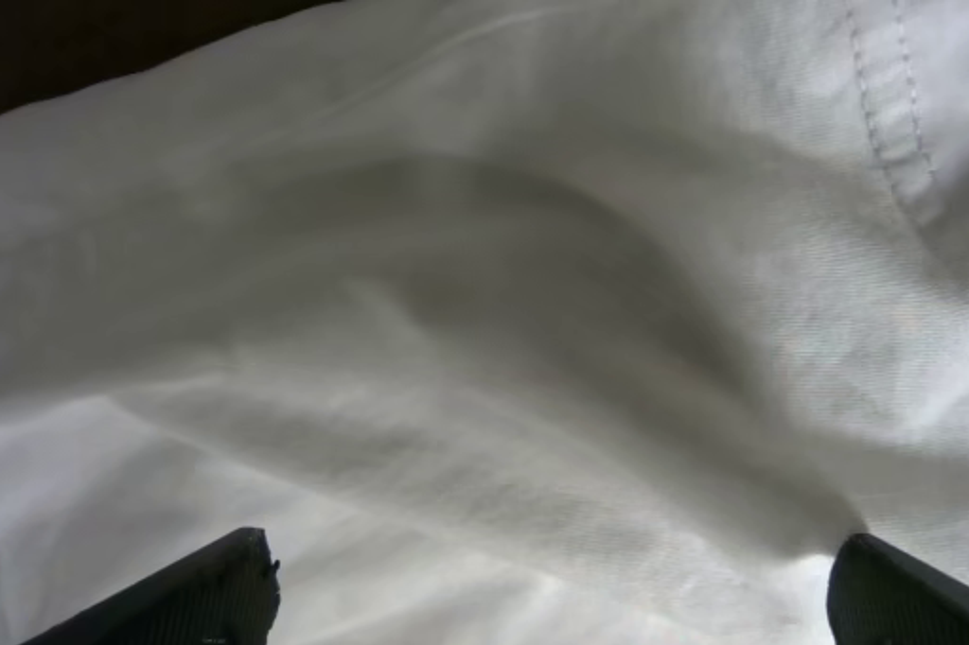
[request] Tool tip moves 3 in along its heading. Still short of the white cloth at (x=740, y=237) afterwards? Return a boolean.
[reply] false
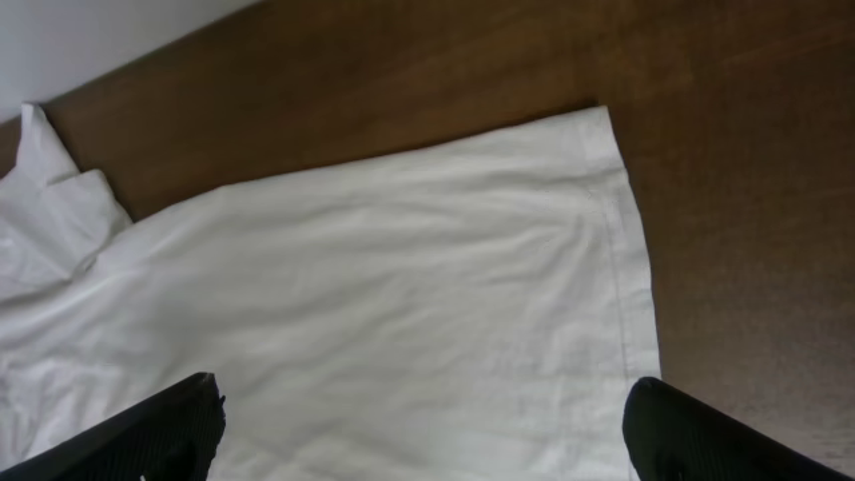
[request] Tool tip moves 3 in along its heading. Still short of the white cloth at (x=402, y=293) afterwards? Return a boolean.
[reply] true
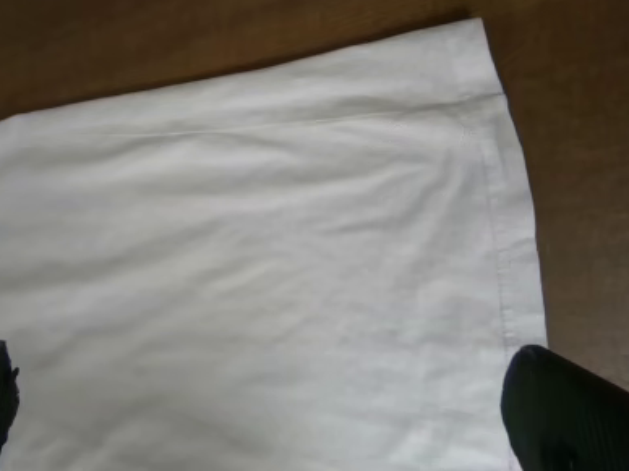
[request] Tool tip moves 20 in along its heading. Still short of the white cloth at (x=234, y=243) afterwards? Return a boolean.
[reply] false
